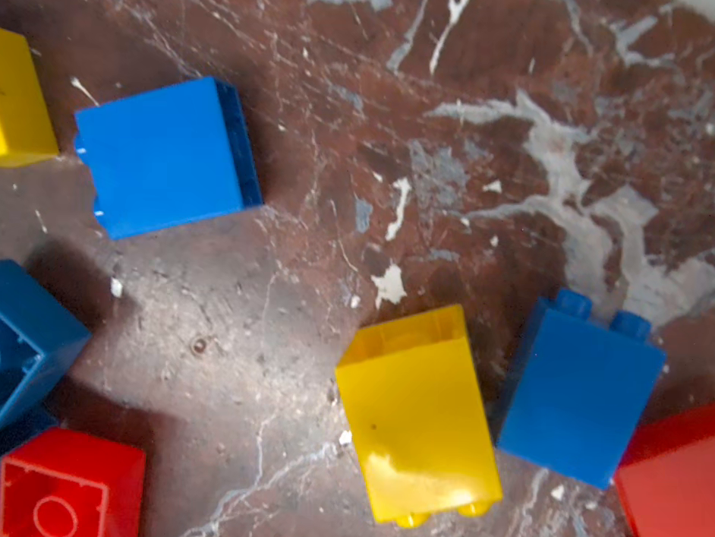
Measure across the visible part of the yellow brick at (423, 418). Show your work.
True size ≈ 3.1 cm
Edge pixels: (353, 434), (483, 406)
Size in pixels = √((483 - 353)² + (434 - 406)²) = 133 px
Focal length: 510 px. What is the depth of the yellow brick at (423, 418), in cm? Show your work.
Distance = focal length × true size / size in pixels = 510 × 3.1 / 133 = 11.9 cm
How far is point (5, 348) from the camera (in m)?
0.141
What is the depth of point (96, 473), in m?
0.144
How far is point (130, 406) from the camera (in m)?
0.162
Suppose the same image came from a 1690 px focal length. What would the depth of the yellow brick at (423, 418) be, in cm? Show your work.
Distance = focal length × true size / size in pixels = 1690 × 3.1 / 133 = 39.4 cm
